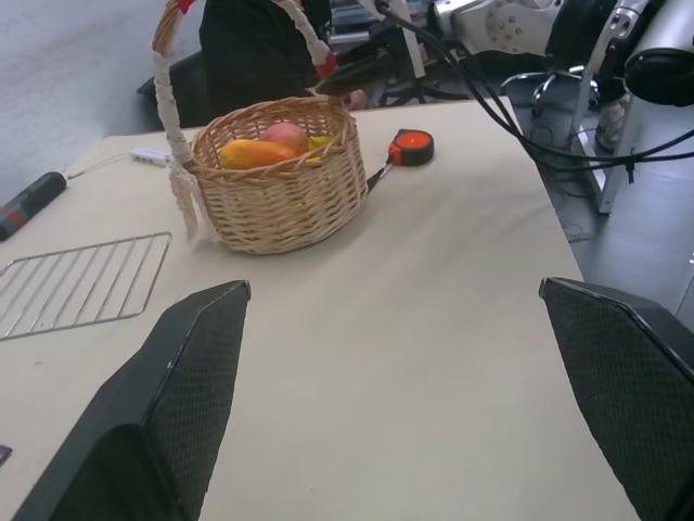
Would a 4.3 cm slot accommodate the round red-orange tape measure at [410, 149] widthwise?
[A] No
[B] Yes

[A]

